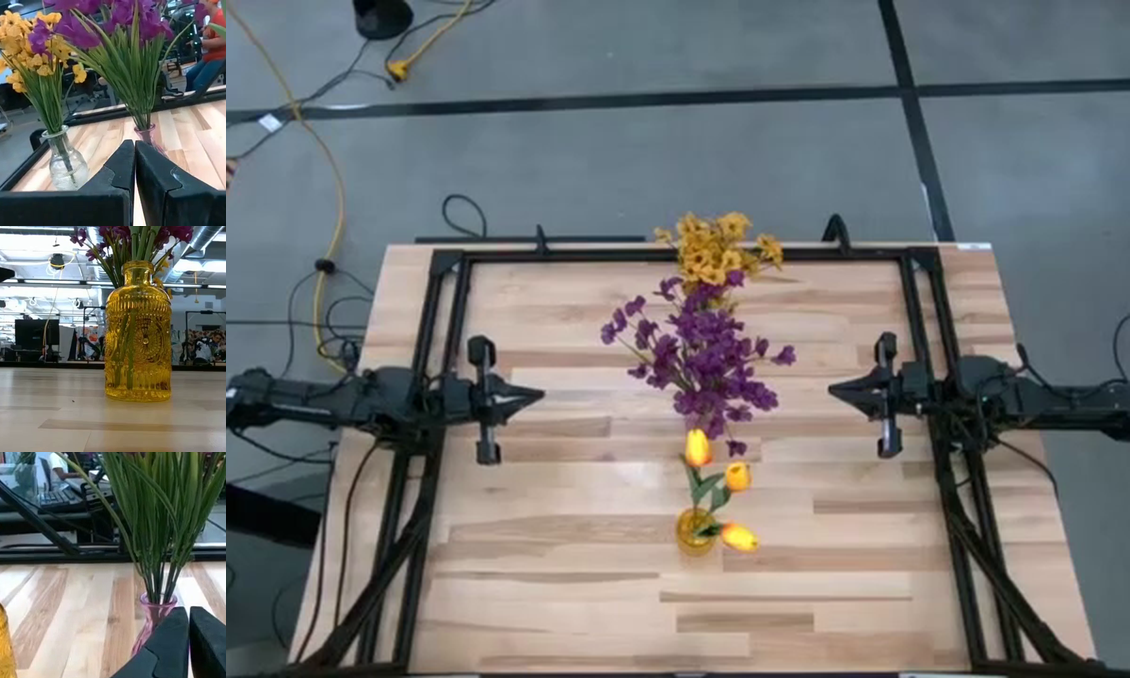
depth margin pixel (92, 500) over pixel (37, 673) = 67.4 cm.
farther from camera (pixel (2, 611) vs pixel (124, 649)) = Pixel (124, 649).
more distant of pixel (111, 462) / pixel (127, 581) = Pixel (127, 581).
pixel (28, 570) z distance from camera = 75.1 cm.
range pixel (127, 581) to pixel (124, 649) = 24.9 cm.
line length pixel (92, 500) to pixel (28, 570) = 40.3 cm.
